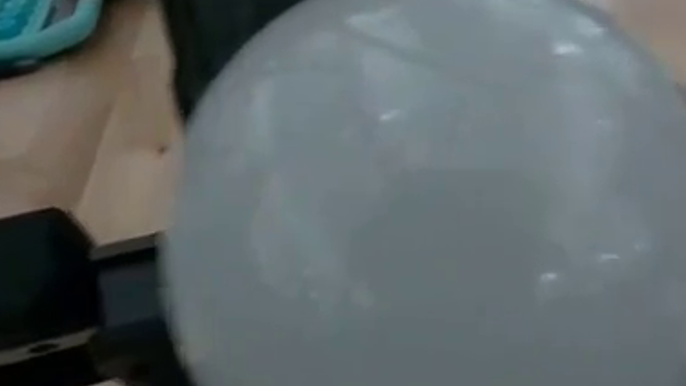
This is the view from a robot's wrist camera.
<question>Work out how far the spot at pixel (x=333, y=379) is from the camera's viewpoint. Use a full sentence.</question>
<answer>The distance between the lens and the spot at pixel (x=333, y=379) is 60 mm.</answer>
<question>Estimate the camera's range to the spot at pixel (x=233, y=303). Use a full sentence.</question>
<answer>The z-distance from the camera to the spot at pixel (x=233, y=303) is 63 mm.</answer>
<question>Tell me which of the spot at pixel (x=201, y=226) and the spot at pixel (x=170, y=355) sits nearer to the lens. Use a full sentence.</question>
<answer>Of the spot at pixel (x=201, y=226) and the spot at pixel (x=170, y=355), the camera is closer to the spot at pixel (x=201, y=226).</answer>
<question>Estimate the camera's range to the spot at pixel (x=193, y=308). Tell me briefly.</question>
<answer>The spot at pixel (x=193, y=308) sits 65 mm from the camera.</answer>
